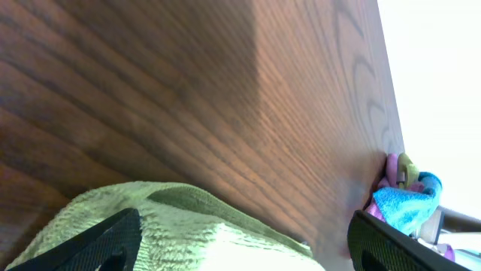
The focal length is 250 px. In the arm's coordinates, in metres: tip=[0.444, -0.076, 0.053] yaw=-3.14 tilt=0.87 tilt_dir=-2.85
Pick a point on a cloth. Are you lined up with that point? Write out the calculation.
Cloth: pixel (192, 217)
Going straight down, the gripper lands at: (161, 181)
Error right in the image ~ 0.008 m
Error up in the image ~ -0.018 m
Image right, in the arm's axes = (cos(yaw), sin(yaw)) = (cos(-3.14), sin(-3.14)) = (-1.000, -0.002)
Image up, in the arm's axes = (-sin(yaw), cos(yaw)) = (0.002, -1.000)
Move = error right * image right + error up * image up = 0.008 * (-1.000, -0.002) + (-0.018) * (0.002, -1.000) = (-0.008, 0.018) m
Goal = tip + move = (0.444, -0.076) + (-0.008, 0.018) = (0.436, -0.058) m
Distance to move = sqrt((-0.008)**2 + 0.018**2) = 0.01970 m
Lined up (within 0.02 m)? 0.01970 < 0.02, so yes
